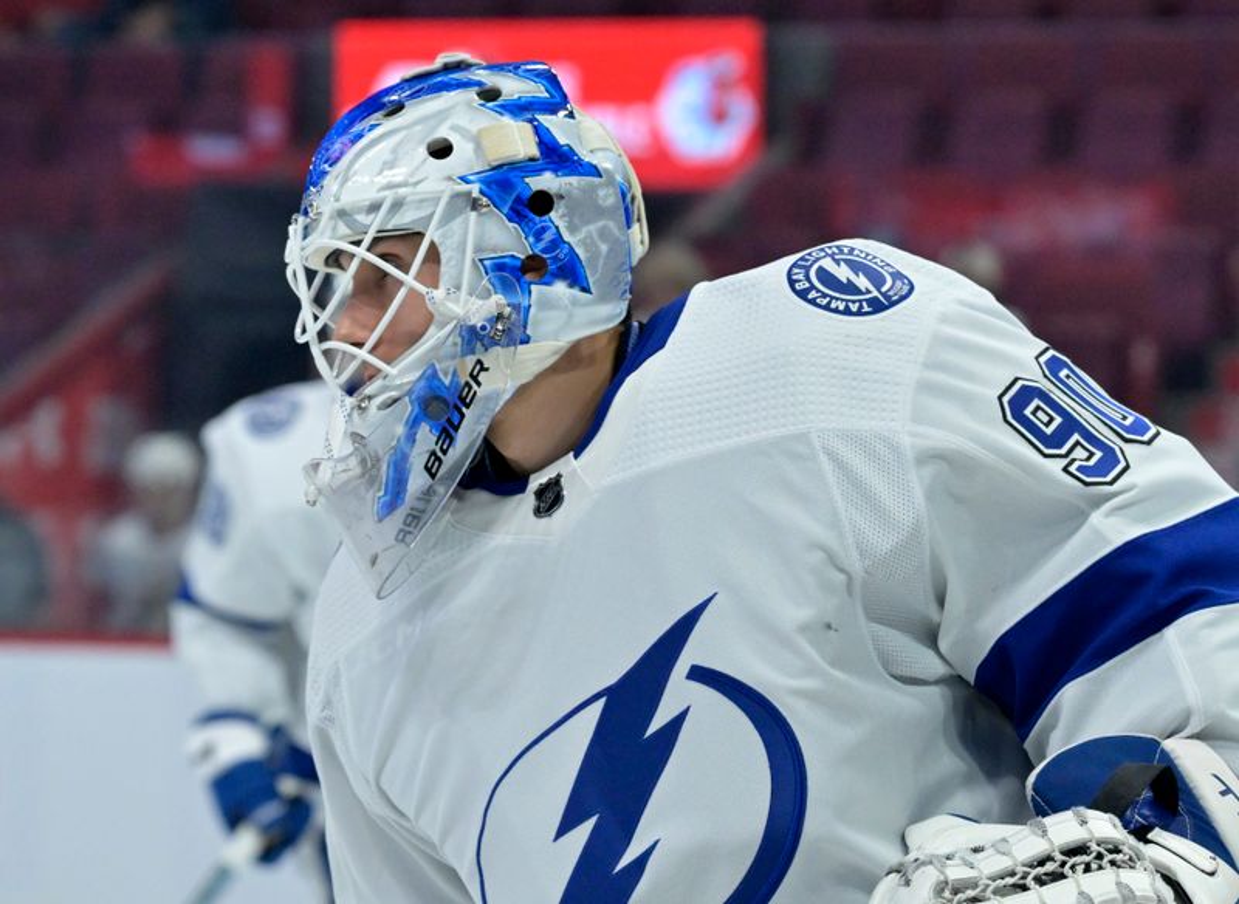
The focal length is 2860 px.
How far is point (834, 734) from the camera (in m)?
1.936
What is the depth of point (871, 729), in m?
1.944
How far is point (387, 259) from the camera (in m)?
1.967
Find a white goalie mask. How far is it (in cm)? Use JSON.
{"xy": [490, 291], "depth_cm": 196.9}
